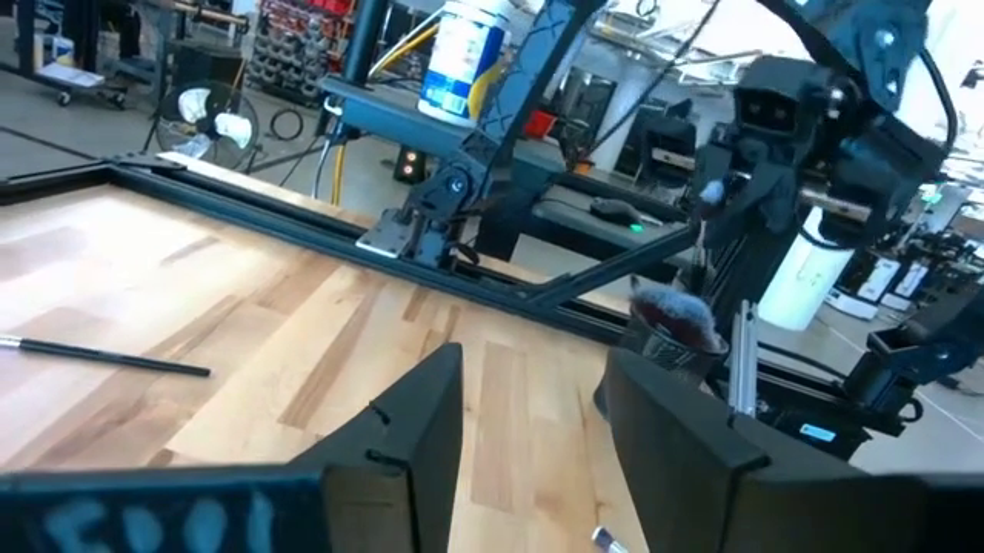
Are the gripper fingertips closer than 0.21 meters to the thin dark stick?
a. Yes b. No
b.

